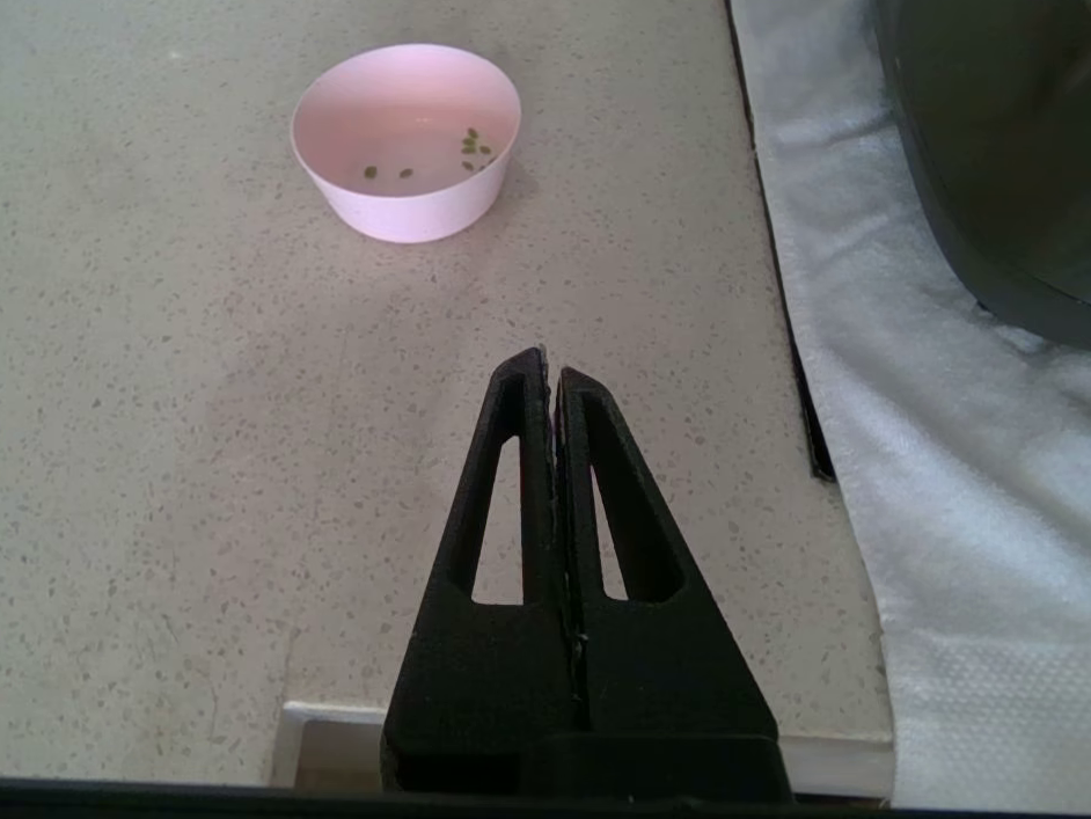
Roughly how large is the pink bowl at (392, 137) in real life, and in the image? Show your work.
Physical size ~ 12.2 cm
Endpoints: (293, 112), (507, 166)
Size in pixels = sqrt((507 - 293)**2 + (166 - 112)**2) = 221 px
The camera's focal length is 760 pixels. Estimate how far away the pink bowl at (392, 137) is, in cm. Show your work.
Depth = focal length * physical size / size in pixels = 760 * 12.2 / 221 = 42.0 cm
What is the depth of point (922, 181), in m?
0.31
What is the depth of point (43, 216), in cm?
44.0
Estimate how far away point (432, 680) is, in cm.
7.8
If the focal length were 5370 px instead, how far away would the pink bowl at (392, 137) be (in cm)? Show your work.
Depth = focal length * physical size / size in pixels = 5370 * 12.2 / 221 = 296.4 cm
